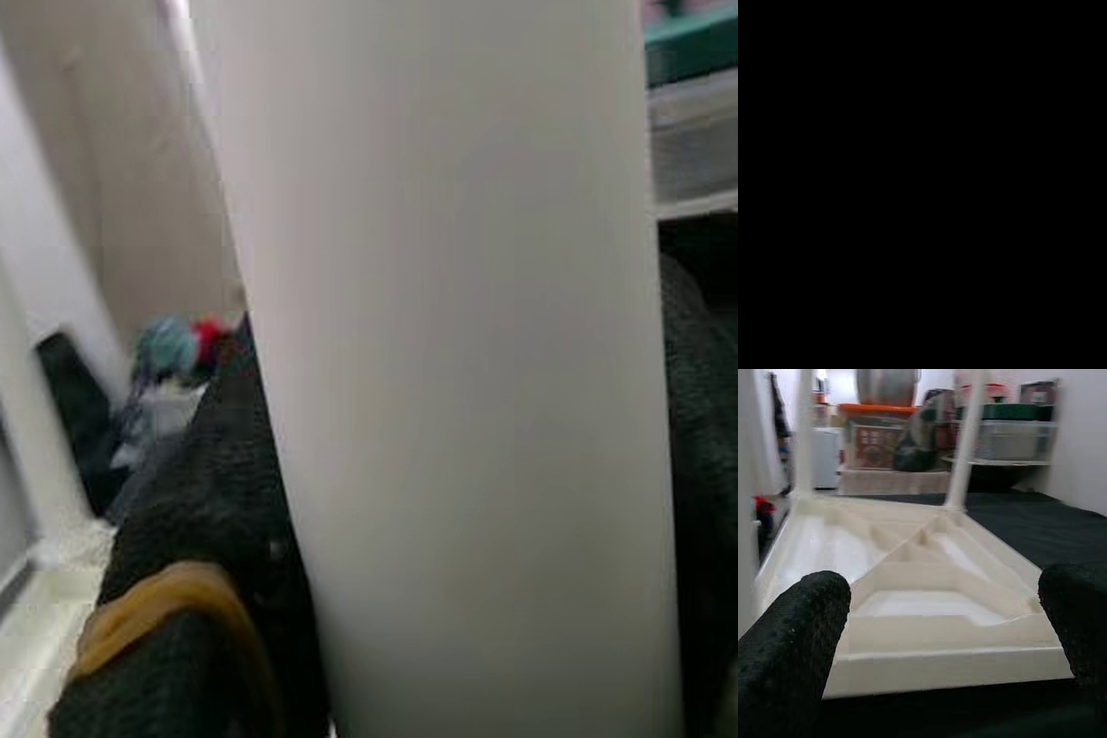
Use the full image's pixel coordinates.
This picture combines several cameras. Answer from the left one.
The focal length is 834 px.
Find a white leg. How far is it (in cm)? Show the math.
Location: (436, 259)
Edges: (245, 286), (657, 259)
Span in pixels = √((657 − 245)² + (286 − 259)²) = 413 px
Physical span ≈ 3.2 cm
Depth = focal length × physical span ÷ span in pixels = 834 × 3.2 ÷ 413 = 6.5 cm
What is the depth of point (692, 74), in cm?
86.8
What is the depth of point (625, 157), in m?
0.069
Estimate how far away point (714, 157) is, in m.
0.877
